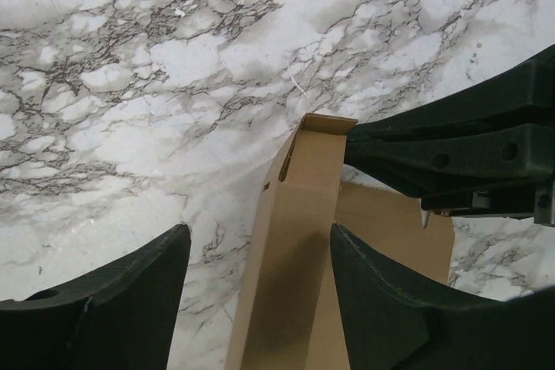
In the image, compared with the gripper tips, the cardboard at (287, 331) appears lower.
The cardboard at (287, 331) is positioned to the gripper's right.
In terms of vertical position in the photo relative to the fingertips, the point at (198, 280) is further down.
